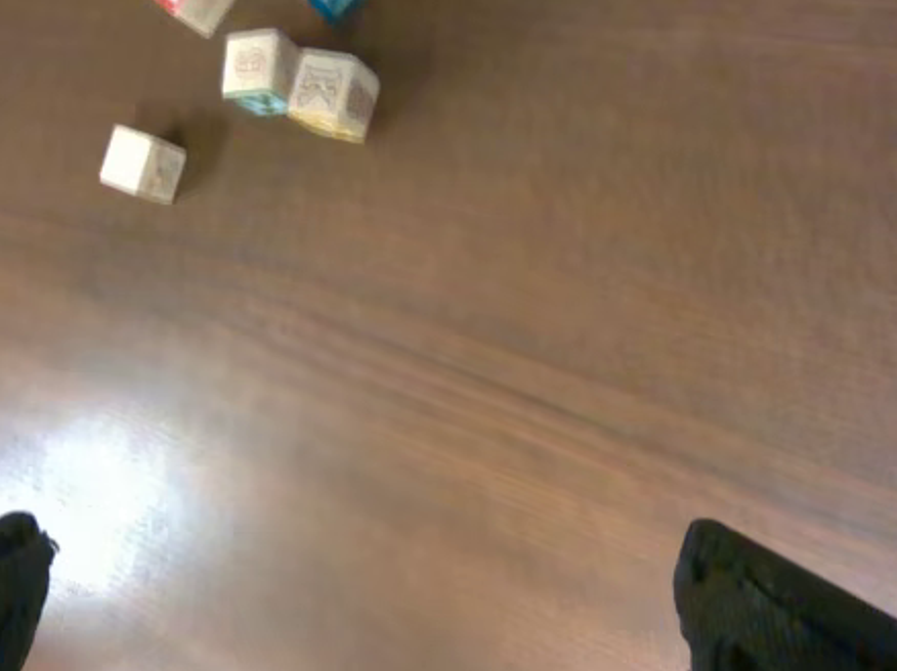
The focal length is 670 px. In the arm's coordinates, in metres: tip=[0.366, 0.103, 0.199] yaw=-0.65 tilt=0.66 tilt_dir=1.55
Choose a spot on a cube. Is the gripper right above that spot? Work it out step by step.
Cube: at (144, 160)
Spot straight below the gripper: (564, 431)
Offset right in the picture ≈ -0.210 m
Offset up in the picture ≈ 0.136 m
Picture right, in the arm's axes = (cos(yaw), sin(yaw)) = (cos(-0.65), sin(-0.65)) = (0.796, -0.605)
Picture up, in the arm's axes = (-sin(yaw), cos(yaw)) = (0.605, 0.796)
Move = offset right × picture right + offset up × picture up = -0.210 × (0.796, -0.605) + 0.136 × (0.605, 0.796) = (-0.085, 0.235) m
New position = tip + move = (0.366, 0.103) + (-0.085, 0.235) = (0.281, 0.338) m
Distance to move = √((-0.085)² + 0.235²) = 0.250 m
Lined up (within 0.02 m)? 0.250 ≥ 0.02, so no
